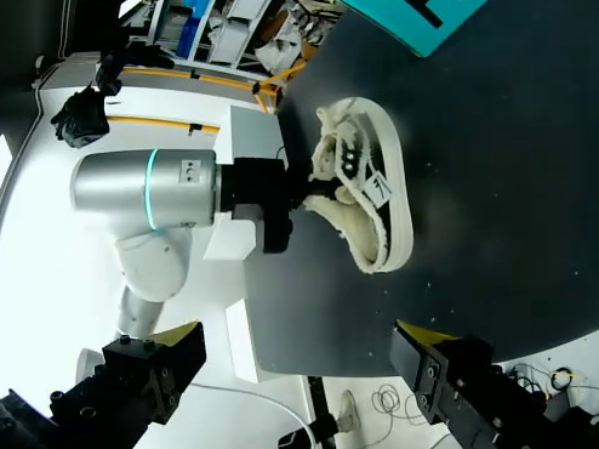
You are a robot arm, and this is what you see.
distance from camera to the spot at pixel <384, 318> (mm):
322
viewer distance to the spot at pixel <235, 386> (mm):
1360
larger camera distance the spot at pixel <398, 426> or the spot at pixel <244, 221>:
spot at pixel <398, 426>
the spot at pixel <214, 193> vs the spot at pixel <89, 318> closest:
spot at pixel <214, 193>
line length the spot at pixel <398, 426> to the spot at pixel <214, 193> (mm):
1431
the spot at pixel <471, 130> depth (from camera) (mm):
226
